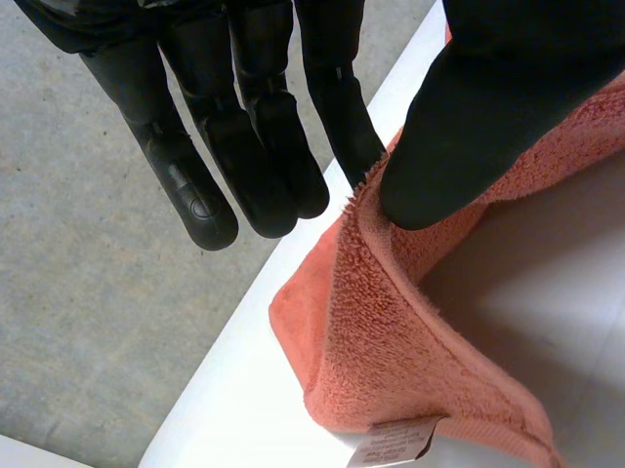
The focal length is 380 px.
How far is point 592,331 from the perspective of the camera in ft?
0.56

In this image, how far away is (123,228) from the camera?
58.5 cm

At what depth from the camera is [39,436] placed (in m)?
0.56

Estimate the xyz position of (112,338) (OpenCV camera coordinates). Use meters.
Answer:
(-0.309, 0.157, 0.587)

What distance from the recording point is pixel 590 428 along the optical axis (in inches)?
5.99

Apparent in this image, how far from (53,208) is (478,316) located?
0.58m

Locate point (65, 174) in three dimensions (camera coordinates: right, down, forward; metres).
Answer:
(-0.360, -0.092, 0.553)

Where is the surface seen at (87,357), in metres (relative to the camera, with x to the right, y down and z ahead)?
(-0.342, 0.182, 0.575)

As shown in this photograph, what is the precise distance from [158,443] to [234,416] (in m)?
0.26

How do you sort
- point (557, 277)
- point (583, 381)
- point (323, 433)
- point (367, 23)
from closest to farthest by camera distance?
point (583, 381), point (557, 277), point (323, 433), point (367, 23)

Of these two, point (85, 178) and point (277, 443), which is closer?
point (277, 443)

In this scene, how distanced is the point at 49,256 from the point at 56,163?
0.14 m

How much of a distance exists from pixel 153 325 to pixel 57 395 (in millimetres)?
164

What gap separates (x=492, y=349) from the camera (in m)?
0.20

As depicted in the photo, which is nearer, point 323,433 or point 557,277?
point 557,277

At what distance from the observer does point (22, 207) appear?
53.6 cm

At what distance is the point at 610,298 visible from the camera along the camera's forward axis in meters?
0.17

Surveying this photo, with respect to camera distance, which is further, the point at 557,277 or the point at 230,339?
the point at 230,339

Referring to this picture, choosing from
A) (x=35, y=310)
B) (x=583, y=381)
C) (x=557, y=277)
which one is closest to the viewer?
(x=583, y=381)

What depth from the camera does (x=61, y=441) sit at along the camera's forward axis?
0.57m

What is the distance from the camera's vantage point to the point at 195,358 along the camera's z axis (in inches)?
24.99

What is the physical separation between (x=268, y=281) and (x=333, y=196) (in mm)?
166

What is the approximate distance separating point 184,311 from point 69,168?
0.900 feet
